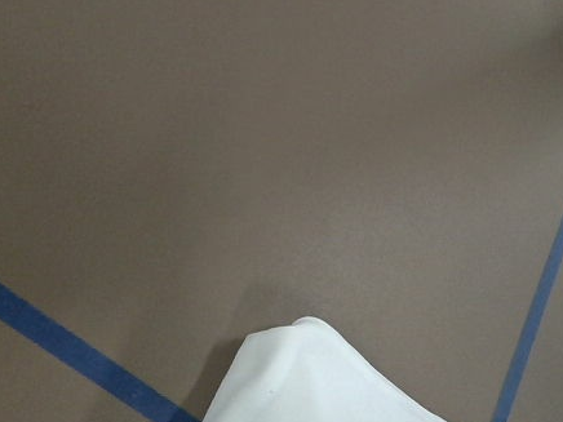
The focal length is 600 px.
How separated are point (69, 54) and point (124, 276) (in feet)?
0.307

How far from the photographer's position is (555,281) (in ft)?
1.132

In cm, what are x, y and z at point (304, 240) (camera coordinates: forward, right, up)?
(27.5, 1.0, -1.4)

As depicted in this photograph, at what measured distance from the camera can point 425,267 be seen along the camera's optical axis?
0.304 meters

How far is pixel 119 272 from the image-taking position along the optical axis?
0.234m

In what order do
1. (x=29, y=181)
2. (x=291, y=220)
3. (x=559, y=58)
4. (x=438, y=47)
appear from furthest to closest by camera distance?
(x=559, y=58), (x=438, y=47), (x=291, y=220), (x=29, y=181)

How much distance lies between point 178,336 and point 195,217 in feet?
0.164

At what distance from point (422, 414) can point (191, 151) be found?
0.516 feet

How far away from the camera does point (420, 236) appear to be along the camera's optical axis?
30.7cm

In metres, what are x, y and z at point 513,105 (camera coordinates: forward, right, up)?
(0.364, 0.140, 0.064)

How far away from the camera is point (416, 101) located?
329 mm

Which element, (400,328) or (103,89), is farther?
(400,328)

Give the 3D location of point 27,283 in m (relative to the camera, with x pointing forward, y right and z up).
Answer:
(0.219, -0.093, -0.026)

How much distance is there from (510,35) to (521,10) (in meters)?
0.024

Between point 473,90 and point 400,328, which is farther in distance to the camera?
point 473,90

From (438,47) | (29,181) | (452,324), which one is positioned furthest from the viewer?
(438,47)

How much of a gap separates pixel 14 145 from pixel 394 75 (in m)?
0.195

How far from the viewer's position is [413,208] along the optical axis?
1.016 ft

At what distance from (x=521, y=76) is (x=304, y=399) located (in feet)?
0.818

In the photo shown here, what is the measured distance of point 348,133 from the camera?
0.302 meters

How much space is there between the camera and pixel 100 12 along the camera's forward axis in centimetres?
25.7

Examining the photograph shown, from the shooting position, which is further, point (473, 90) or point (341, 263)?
point (473, 90)

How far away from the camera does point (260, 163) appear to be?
0.275m
